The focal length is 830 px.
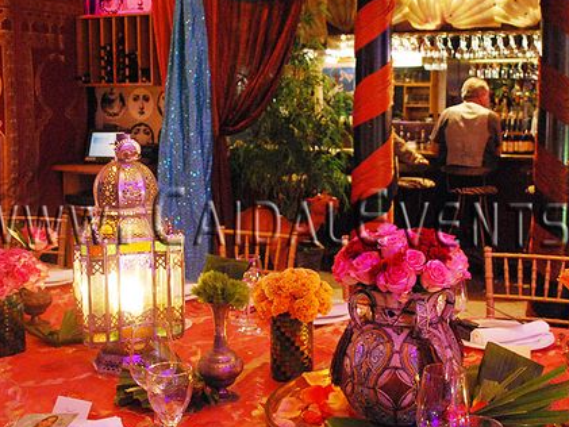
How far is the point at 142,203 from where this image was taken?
212 cm

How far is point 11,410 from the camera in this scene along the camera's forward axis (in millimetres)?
1846

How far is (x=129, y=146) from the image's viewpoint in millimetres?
2140

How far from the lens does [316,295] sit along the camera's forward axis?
1.95 metres

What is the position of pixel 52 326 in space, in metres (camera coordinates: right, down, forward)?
(-0.67, 0.33, 2.48)

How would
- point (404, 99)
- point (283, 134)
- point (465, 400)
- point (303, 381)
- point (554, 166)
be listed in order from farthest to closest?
point (404, 99), point (283, 134), point (554, 166), point (303, 381), point (465, 400)

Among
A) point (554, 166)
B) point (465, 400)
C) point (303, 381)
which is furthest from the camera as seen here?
point (554, 166)

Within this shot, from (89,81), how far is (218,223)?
5.53ft

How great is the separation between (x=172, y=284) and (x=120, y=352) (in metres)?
0.20

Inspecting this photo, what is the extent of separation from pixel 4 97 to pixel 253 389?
481 centimetres

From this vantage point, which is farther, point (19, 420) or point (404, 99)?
point (404, 99)

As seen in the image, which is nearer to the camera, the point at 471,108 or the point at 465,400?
the point at 465,400

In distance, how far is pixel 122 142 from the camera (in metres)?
2.14

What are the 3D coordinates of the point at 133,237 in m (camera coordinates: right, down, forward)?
(-0.37, 0.06, 2.07)

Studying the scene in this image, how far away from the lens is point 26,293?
2.40 meters

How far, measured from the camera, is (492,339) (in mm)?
2205

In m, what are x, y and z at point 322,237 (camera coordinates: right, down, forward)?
(0.30, 0.19, 6.60)

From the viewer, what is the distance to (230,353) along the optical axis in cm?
193

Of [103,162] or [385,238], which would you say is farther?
[103,162]

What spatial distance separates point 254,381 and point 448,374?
2.33 feet

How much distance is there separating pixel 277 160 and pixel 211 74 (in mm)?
803

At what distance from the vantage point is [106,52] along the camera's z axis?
630cm

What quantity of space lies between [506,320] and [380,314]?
974 mm
